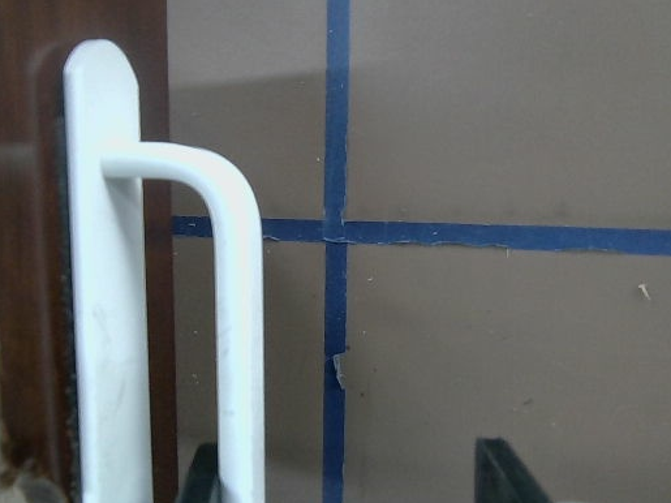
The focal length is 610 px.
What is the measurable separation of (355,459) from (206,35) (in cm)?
20.2

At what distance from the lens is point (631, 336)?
0.787ft

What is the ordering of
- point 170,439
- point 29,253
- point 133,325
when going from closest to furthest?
point 29,253, point 133,325, point 170,439

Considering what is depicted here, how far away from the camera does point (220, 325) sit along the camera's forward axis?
124 millimetres

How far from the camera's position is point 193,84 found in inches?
10.75

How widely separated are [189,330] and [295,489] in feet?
0.292

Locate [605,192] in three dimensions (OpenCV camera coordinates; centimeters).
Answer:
(10.3, -2.3, 23.7)

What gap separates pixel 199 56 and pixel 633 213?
0.632ft

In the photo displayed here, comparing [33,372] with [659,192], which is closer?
[33,372]

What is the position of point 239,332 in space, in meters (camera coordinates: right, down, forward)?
(-0.020, 0.017, 0.123)

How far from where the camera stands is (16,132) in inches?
4.11

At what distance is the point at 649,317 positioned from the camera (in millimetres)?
238

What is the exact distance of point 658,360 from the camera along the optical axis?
0.238 metres

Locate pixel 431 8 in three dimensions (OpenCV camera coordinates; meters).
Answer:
(0.039, -0.098, 0.245)

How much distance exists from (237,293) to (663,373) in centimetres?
19.1

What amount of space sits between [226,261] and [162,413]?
0.196 feet

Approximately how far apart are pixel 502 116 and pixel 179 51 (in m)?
0.146

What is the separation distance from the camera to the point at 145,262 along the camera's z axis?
144 millimetres

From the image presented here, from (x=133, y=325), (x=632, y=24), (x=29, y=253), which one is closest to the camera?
(x=29, y=253)

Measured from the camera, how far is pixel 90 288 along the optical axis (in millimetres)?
122

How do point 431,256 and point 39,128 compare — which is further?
point 431,256

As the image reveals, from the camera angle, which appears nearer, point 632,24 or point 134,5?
point 134,5

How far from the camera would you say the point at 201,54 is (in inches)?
10.66
